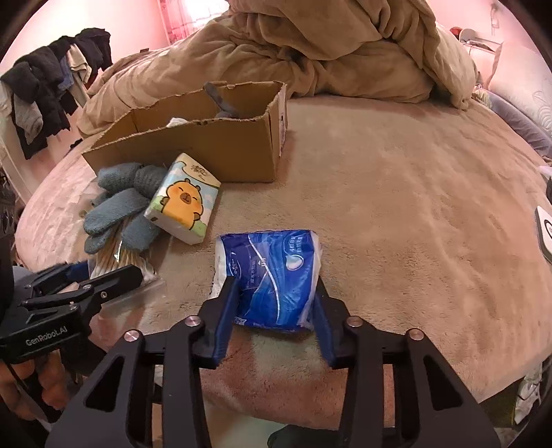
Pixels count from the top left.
Checking: how far is the open cardboard box at pixel (213, 138) from my camera right now? I need it in m. -> 0.159
Distance from the beige plush bed cover at pixel (396, 207) to the open cardboard box at pixel (213, 138)? I need it in m. -> 0.161
The blue tissue pack at pixel (273, 272) vs the beige plush bed cover at pixel (396, 207): is the first one nearer the camera? (Y/N) -> Y
Checking: how far is the spot at pixel (199, 217) from my camera right now? I need it in m. -> 0.154
